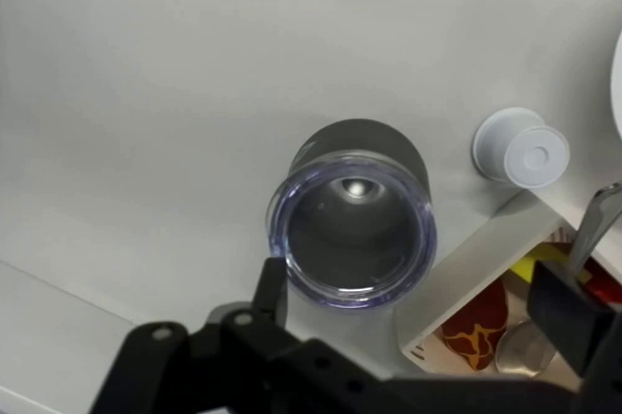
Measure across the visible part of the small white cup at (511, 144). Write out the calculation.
Physical size ≈ 6.1 cm
Edge pixels: (475, 135), (568, 160)
Size in pixels = √((568 − 475)² + (160 − 135)²) = 96 px
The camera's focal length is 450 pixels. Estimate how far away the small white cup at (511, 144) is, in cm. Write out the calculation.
Depth = focal length × physical size ÷ size in pixels = 450 × 6.1 ÷ 96 = 28.6 cm
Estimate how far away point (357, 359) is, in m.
0.387
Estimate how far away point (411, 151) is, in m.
0.261
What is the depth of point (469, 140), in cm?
31.2
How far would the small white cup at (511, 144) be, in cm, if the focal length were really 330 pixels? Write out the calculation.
Depth = focal length × physical size ÷ size in pixels = 330 × 6.1 ÷ 96 = 21.0 cm
